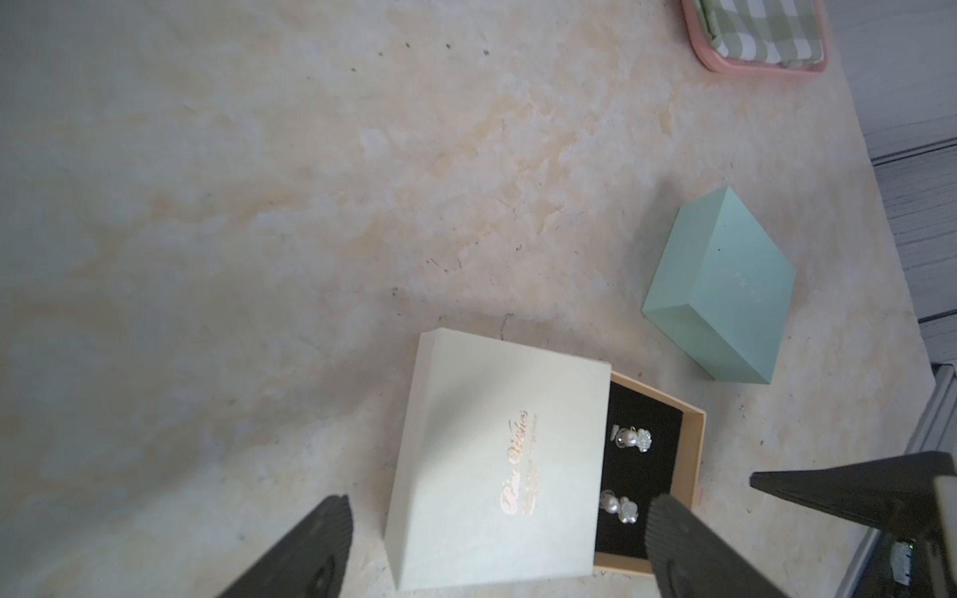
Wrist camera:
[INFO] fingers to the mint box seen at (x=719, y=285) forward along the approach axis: 0.134 metres
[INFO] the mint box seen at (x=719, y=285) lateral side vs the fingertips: right
